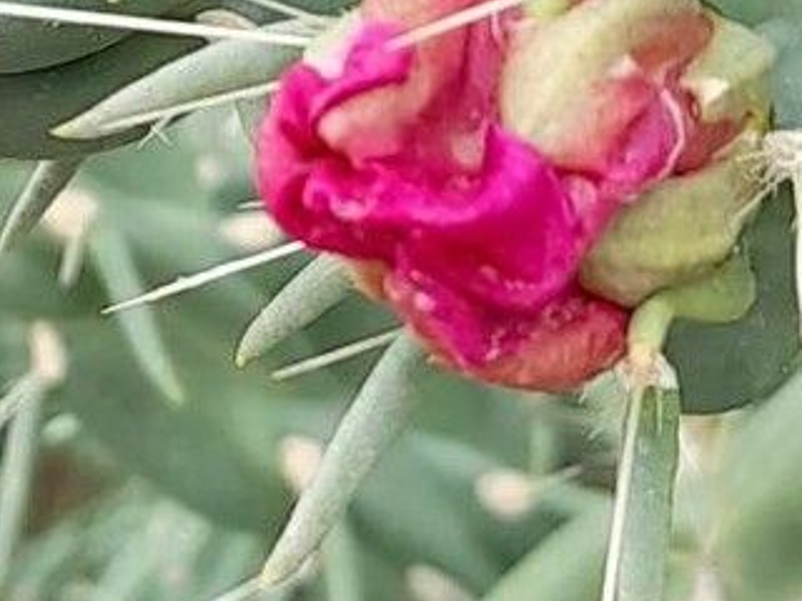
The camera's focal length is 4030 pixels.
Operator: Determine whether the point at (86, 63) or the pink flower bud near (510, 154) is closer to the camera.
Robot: the pink flower bud near (510, 154)
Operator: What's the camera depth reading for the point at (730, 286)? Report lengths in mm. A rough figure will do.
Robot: around 231 millimeters
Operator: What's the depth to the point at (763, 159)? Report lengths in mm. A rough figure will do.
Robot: around 231 millimeters
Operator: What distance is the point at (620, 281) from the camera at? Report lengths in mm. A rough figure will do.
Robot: around 225 millimeters
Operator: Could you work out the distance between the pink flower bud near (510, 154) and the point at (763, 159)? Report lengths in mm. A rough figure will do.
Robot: around 21 millimeters
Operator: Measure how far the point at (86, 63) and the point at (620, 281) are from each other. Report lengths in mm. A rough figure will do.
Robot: around 47 millimeters
